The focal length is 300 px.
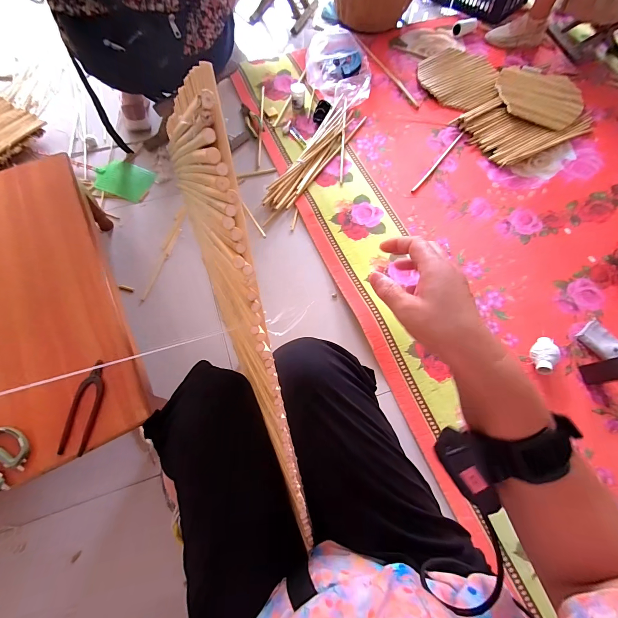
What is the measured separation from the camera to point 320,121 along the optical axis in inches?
43.29

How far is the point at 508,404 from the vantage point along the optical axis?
23.5cm

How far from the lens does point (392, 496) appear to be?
0.361 m

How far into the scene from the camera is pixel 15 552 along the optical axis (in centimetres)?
63.0

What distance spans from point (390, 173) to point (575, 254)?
2.027 ft

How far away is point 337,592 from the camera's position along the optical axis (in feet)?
0.983

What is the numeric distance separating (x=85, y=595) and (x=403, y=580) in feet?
2.304

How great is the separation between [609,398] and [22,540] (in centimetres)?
140.6

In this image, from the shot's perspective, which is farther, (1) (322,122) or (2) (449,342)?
(1) (322,122)

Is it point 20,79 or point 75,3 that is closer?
point 75,3

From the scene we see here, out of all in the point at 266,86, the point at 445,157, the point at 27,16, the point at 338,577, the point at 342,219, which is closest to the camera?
the point at 338,577

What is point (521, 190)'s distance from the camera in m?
1.020

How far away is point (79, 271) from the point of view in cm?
62.6

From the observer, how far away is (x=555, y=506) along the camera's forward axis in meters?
0.247

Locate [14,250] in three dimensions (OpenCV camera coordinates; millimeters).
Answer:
(-622, -124, 645)

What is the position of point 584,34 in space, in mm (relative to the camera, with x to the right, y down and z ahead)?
(1198, -1194, 1324)

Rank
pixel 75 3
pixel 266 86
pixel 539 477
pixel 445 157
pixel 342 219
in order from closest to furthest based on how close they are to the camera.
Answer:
1. pixel 539 477
2. pixel 75 3
3. pixel 342 219
4. pixel 445 157
5. pixel 266 86

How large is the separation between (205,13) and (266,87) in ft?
1.792

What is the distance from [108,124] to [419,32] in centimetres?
135.7

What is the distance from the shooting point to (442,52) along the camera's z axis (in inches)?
50.38

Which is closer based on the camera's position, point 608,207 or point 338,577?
point 338,577

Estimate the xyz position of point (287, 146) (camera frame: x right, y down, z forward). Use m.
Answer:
(-0.076, -0.580, 1.088)

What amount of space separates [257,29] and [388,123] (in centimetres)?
86.3
